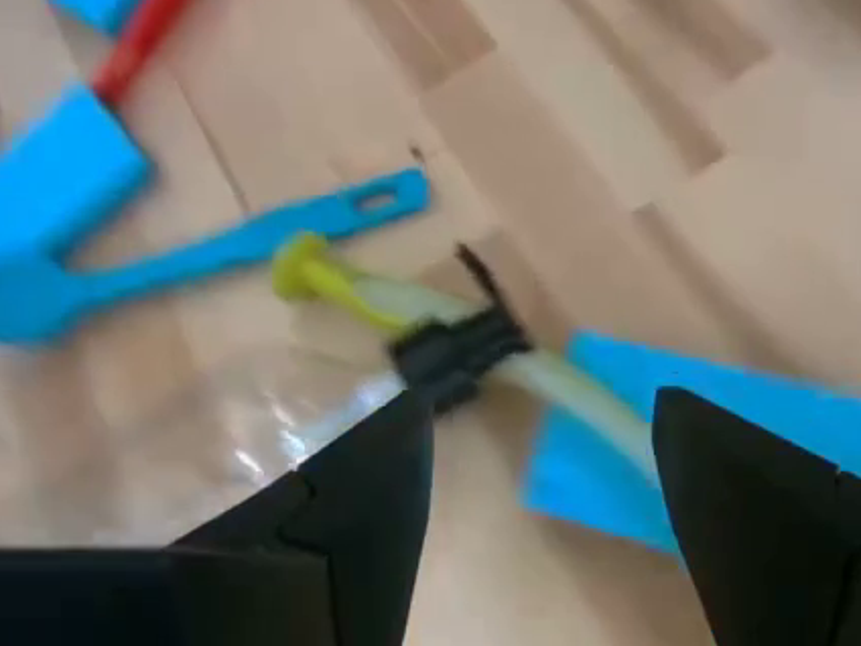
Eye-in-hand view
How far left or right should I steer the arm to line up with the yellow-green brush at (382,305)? The side offset from the fingertips to the yellow-green brush at (382,305) works out to 51 mm left.
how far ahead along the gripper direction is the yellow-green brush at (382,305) The gripper's remaining advance to be level with the yellow-green brush at (382,305) is 140 mm.
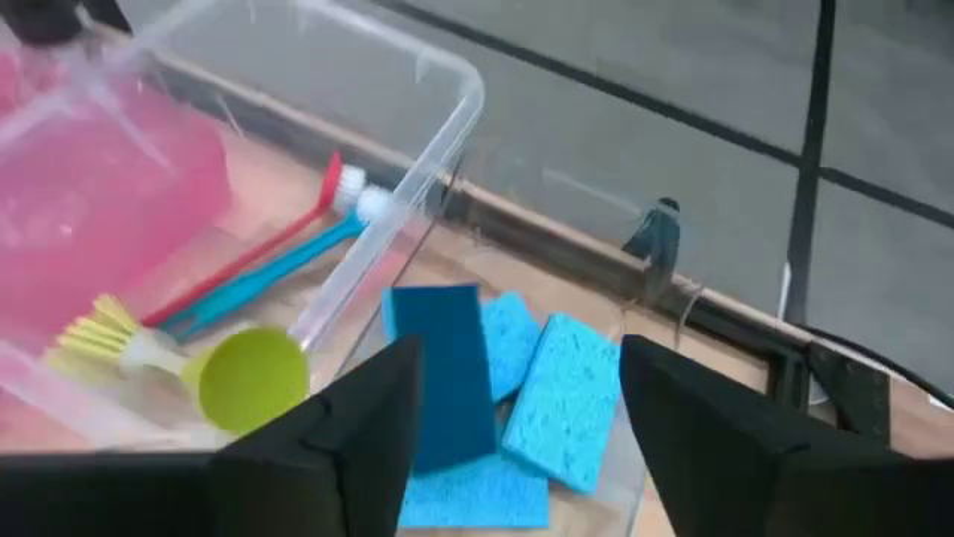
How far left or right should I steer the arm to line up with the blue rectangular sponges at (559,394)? The side offset from the fingertips to the blue rectangular sponges at (559,394) works out to 46 mm right.
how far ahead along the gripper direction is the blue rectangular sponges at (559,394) The gripper's remaining advance to be level with the blue rectangular sponges at (559,394) is 191 mm.
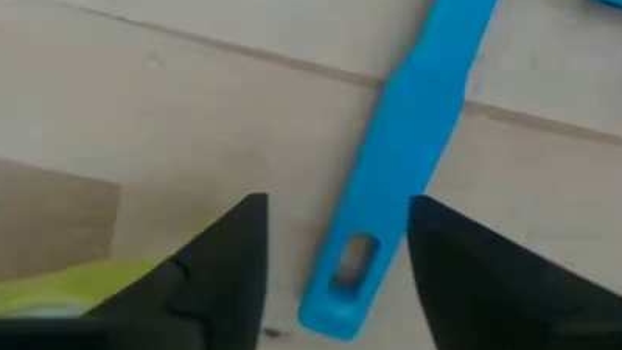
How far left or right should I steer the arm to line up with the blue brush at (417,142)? The side offset from the fingertips to the blue brush at (417,142) works out to 25 mm right.
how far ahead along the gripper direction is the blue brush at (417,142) The gripper's remaining advance to be level with the blue brush at (417,142) is 38 mm.
